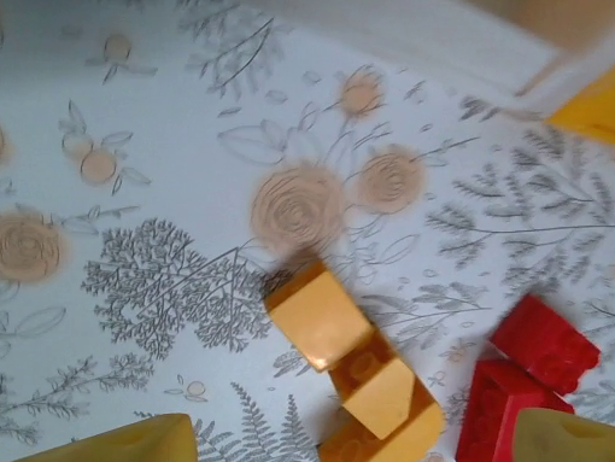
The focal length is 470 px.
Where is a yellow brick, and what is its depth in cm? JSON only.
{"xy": [372, 379], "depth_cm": 19.6}
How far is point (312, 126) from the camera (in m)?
0.189
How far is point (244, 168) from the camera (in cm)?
18.7
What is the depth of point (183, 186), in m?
0.183
